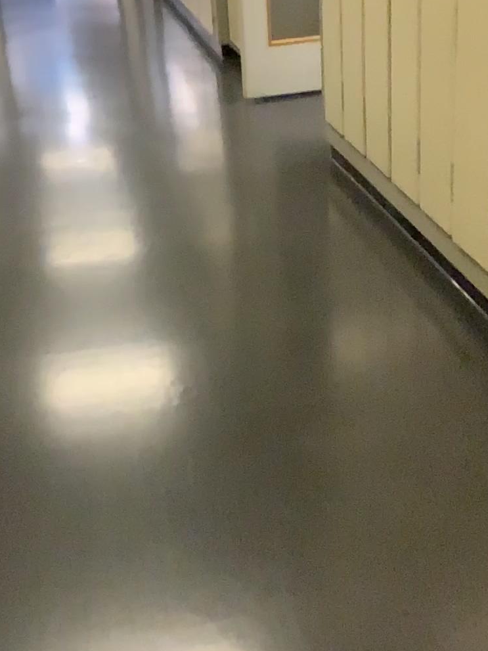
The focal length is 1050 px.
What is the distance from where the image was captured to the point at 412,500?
2476 mm

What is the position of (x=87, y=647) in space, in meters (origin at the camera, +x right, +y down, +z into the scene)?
(-0.31, 0.63, 2.08)

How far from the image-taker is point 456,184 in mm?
3299

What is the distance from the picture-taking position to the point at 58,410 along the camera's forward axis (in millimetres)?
2930

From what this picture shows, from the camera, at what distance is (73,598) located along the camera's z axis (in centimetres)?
222

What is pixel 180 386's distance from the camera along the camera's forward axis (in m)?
3.02

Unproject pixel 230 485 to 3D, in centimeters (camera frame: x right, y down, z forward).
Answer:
(-3, 39, 257)

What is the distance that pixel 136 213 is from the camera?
4362 mm

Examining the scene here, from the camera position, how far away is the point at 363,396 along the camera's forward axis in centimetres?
291

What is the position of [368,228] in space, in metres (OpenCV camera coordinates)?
(0.47, -0.37, 4.06)

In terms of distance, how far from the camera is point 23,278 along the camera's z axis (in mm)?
3821

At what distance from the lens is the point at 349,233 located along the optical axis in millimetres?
4025
